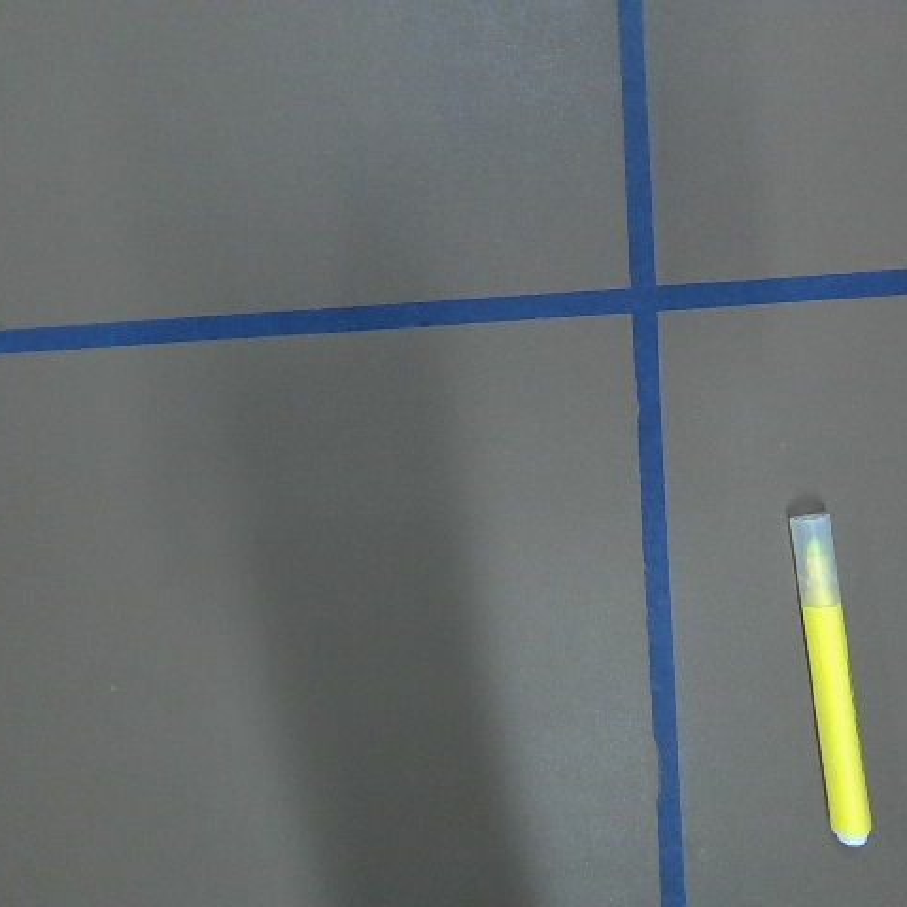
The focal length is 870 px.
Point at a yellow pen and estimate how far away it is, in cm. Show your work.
Position in the image: (849, 811)
Edges: (808, 514), (854, 845)
Span in pixels = √((854 − 808)² + (845 − 514)²) = 334 px
Physical span ≈ 13.4 cm
Distance = focal length × physical span / span in pixels = 870 × 13.4 / 334 = 34.9 cm
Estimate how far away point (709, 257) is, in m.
0.352
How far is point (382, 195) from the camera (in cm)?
35.6
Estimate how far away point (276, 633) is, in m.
0.367
